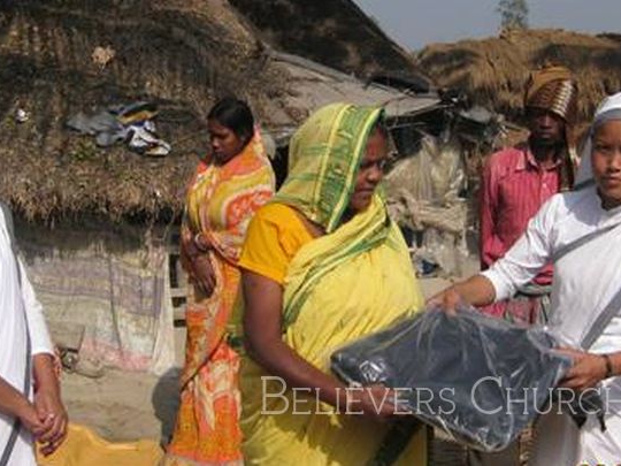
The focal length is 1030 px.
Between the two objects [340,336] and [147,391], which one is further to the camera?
[147,391]

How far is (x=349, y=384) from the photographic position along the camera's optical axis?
8.34 ft

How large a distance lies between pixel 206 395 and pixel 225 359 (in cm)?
20

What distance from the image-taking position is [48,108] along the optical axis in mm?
7970

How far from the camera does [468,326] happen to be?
2.61m

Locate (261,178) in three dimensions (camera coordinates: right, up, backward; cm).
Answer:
(-24, 27, -507)

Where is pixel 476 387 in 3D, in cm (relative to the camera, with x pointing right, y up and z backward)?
(39, -36, -243)

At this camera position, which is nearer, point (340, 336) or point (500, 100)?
point (340, 336)

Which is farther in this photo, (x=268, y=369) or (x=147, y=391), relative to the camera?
(x=147, y=391)

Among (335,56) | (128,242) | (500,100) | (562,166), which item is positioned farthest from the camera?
(500,100)

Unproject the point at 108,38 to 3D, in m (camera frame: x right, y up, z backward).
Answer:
(-1.81, 1.74, -9.20)

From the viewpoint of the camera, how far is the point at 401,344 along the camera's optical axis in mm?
2565

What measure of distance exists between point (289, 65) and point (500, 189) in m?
5.78

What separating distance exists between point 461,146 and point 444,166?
319 mm

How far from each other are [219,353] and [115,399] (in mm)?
2209

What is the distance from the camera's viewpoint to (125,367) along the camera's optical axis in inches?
306

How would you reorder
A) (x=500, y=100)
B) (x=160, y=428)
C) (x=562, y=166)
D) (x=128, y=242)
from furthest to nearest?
(x=500, y=100) → (x=128, y=242) → (x=160, y=428) → (x=562, y=166)

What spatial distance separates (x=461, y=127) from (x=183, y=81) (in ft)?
10.7

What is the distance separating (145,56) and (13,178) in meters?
2.21

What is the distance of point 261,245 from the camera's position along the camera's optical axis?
2.62m

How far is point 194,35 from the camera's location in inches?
373

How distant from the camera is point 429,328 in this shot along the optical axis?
2610 mm

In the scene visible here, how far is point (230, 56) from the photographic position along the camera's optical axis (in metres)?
9.47
